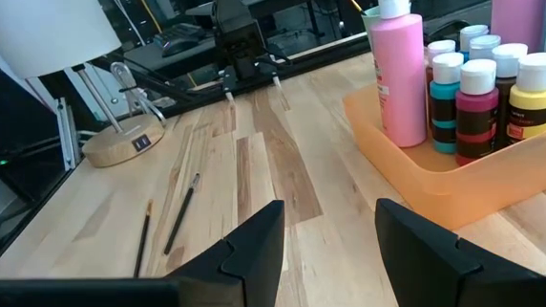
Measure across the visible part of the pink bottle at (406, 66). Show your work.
Physical size ≈ 4.7 cm
Edge pixels: (376, 68), (424, 65)
Apparent size = sqrt((424 - 376)^2 + (68 - 65)^2) = 48 px
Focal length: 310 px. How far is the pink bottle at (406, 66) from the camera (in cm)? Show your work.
Depth = focal length * physical size / apparent size = 310 * 4.7 / 48 = 30.4 cm
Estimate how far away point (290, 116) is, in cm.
51.7
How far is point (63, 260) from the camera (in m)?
0.349
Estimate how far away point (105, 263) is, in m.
0.327
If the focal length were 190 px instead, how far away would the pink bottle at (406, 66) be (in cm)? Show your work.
Depth = focal length * physical size / apparent size = 190 * 4.7 / 48 = 18.6 cm
